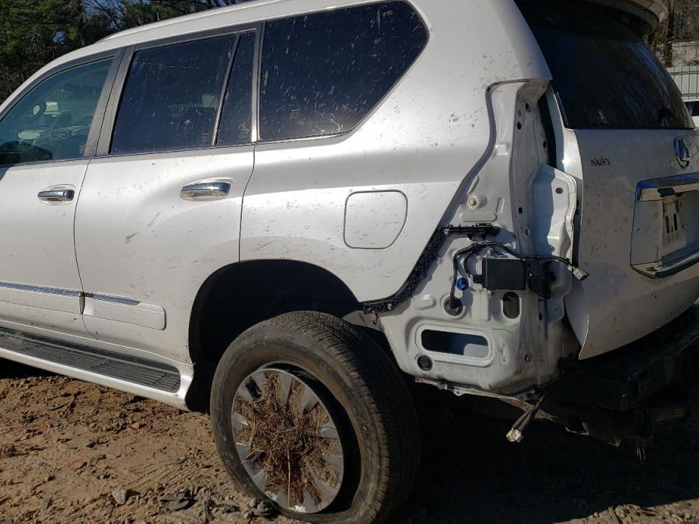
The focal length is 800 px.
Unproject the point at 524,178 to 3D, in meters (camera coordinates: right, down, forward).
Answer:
(0.56, -0.27, 2.57)

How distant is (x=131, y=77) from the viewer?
383 centimetres

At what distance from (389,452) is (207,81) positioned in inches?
71.0

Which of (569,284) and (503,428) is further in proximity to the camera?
(503,428)

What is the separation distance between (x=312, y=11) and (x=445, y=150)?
0.97m

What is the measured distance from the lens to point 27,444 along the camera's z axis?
3.95 metres

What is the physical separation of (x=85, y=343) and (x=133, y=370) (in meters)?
0.42

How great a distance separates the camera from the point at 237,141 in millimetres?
3294

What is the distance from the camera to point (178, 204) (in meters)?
3.31

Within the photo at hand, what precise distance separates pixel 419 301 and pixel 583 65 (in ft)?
3.56

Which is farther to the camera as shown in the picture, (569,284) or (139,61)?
(139,61)

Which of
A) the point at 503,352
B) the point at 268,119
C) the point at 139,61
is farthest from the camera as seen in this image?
the point at 139,61

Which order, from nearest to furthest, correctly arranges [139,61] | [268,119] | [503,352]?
1. [503,352]
2. [268,119]
3. [139,61]

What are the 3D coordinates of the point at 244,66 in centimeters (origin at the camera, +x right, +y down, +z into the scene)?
(-45, -84, 339)

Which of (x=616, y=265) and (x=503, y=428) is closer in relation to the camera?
(x=616, y=265)

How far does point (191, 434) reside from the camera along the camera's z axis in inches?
158

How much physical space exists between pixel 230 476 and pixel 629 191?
190 cm

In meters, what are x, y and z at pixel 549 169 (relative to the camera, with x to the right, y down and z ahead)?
(0.65, -0.30, 2.61)

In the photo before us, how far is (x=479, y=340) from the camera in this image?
2.61 metres

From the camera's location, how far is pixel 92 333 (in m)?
3.80

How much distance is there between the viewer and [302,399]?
296cm

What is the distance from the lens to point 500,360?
2.57 metres

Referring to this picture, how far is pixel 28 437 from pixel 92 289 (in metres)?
0.95
